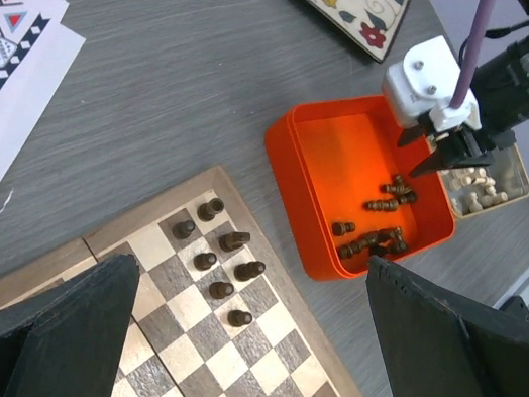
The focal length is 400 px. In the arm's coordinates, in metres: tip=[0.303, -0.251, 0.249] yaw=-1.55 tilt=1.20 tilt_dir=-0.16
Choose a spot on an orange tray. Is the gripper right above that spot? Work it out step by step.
Orange tray: at (334, 152)
Where the gripper would land: (148, 301)
Gap right in the image: about 0.210 m
Gap up in the image: about 0.184 m
Image right, in the arm's axes = (cos(yaw), sin(yaw)) = (cos(-1.55), sin(-1.55)) = (0.021, -1.000)
Image up, in the arm's axes = (-sin(yaw), cos(yaw)) = (1.000, 0.021)
Move = gap right * image right + gap up * image up = 0.210 * (0.021, -1.000) + 0.184 * (1.000, 0.021) = (0.188, -0.206) m
Target = tip + move = (0.303, -0.251) + (0.188, -0.206) = (0.491, -0.457) m
Length of the move = sqrt(0.188^2 + (-0.206)^2) = 0.279 m
Lined up (within 0.02 m)? 0.279 >= 0.02, so no
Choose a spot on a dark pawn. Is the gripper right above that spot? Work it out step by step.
Dark pawn: at (246, 271)
Where the gripper would land: (148, 301)
Gap right in the image: about 0.078 m
Gap up in the image: about 0.026 m
Image right, in the arm's axes = (cos(yaw), sin(yaw)) = (cos(-1.55), sin(-1.55)) = (0.021, -1.000)
Image up, in the arm's axes = (-sin(yaw), cos(yaw)) = (1.000, 0.021)
Move = gap right * image right + gap up * image up = 0.078 * (0.021, -1.000) + 0.026 * (1.000, 0.021) = (0.028, -0.077) m
Target = tip + move = (0.303, -0.251) + (0.028, -0.077) = (0.331, -0.328) m
Length of the move = sqrt(0.028^2 + (-0.077)^2) = 0.082 m
Lined up (within 0.02 m)? 0.082 >= 0.02, so no
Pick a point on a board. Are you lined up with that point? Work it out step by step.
Board: at (206, 387)
Where the gripper would land: (148, 301)
Gap right in the image: about 0.053 m
Gap up in the image: about -0.070 m
Image right, in the arm's axes = (cos(yaw), sin(yaw)) = (cos(-1.55), sin(-1.55)) = (0.021, -1.000)
Image up, in the arm's axes = (-sin(yaw), cos(yaw)) = (1.000, 0.021)
Move = gap right * image right + gap up * image up = 0.053 * (0.021, -1.000) + (-0.070) * (1.000, 0.021) = (-0.069, -0.054) m
Target = tip + move = (0.303, -0.251) + (-0.069, -0.054) = (0.234, -0.305) m
Length of the move = sqrt((-0.069)^2 + (-0.054)^2) = 0.088 m
Lined up (within 0.02 m)? 0.088 >= 0.02, so no
